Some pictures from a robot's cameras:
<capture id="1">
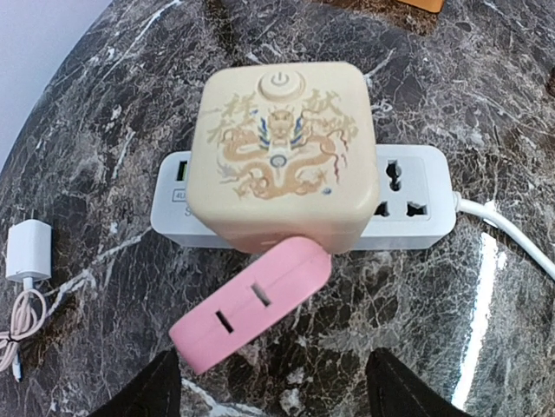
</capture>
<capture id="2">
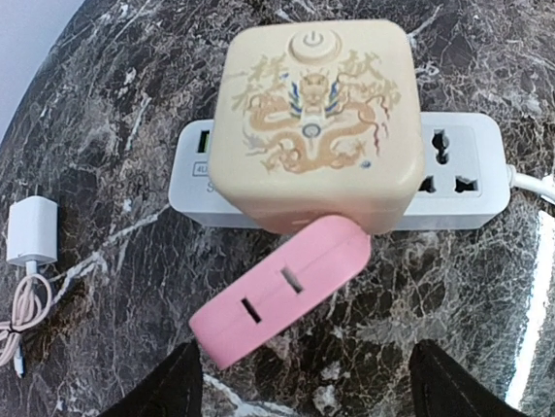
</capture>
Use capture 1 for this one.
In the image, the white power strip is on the right.
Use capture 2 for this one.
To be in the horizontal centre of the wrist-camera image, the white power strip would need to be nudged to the left.
